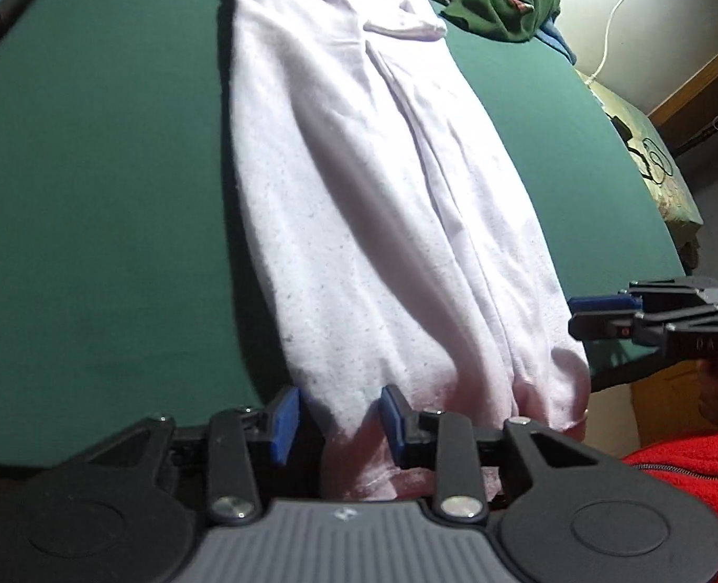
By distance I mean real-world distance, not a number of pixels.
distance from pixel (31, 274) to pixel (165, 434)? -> 14.7 cm.
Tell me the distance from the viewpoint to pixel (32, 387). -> 13.3 cm.
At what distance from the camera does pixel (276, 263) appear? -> 18.7 cm.
